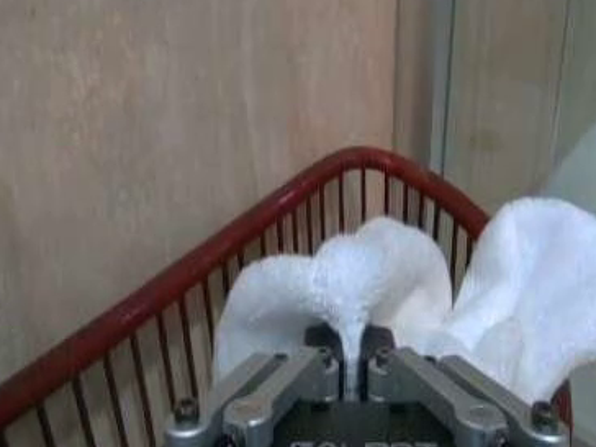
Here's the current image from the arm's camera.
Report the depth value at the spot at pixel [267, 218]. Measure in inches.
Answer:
approx. 14.8 inches
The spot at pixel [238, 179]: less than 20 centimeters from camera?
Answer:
no
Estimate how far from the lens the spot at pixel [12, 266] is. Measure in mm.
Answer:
approx. 274 millimeters
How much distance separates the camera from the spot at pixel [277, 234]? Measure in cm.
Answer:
approx. 38.8 centimeters
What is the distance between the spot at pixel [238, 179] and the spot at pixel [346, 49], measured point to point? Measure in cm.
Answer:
approx. 12.3 centimeters
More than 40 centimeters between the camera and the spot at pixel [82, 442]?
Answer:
no
